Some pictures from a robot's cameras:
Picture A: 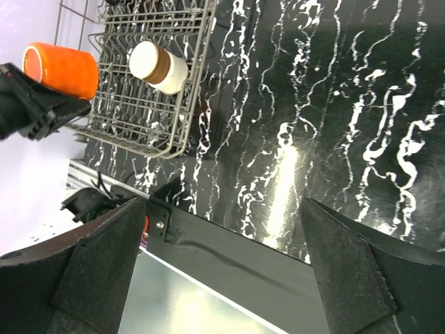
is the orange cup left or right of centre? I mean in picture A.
left
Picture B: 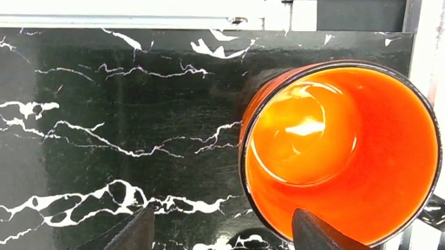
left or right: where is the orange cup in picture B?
right
